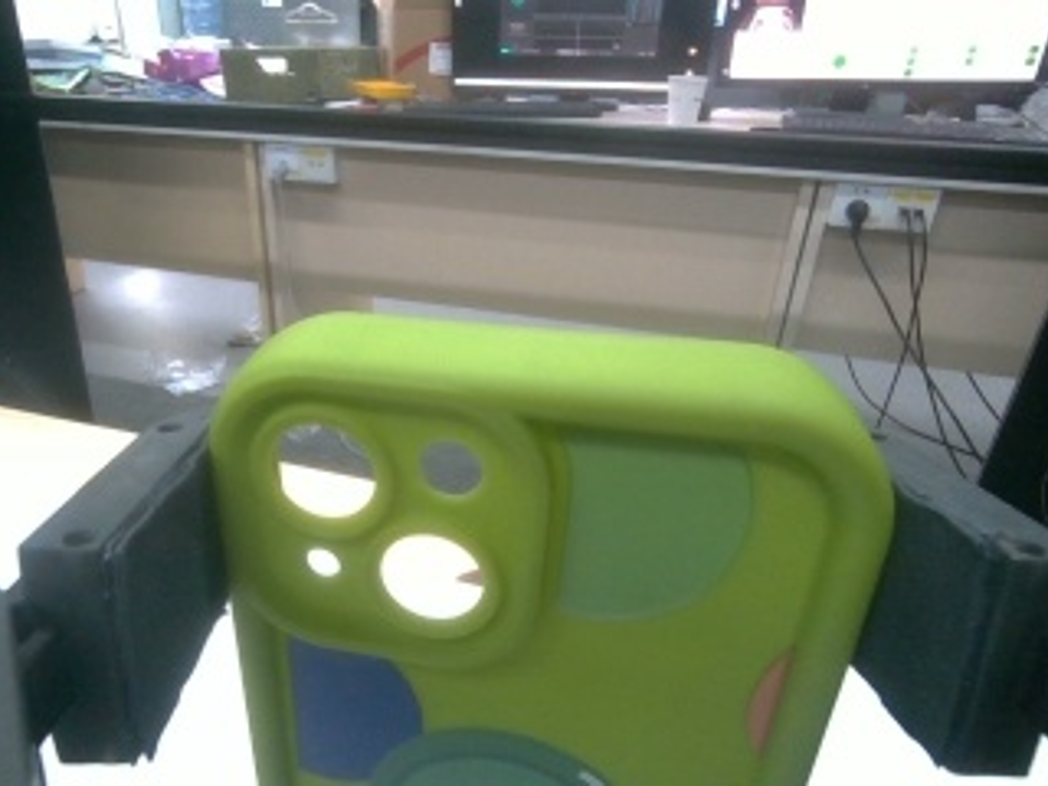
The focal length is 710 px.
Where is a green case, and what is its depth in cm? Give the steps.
Location: (555, 610)
Edge pixels: (227, 550), (885, 550)
Span in the image = 885 - 227 = 658 px
Real span: about 7.7 cm
Distance from the camera = focal length * real span / span in the image = 710 * 7.7 / 658 = 8.3 cm
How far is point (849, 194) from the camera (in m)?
1.324
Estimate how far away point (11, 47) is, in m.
1.186
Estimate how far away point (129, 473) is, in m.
0.080
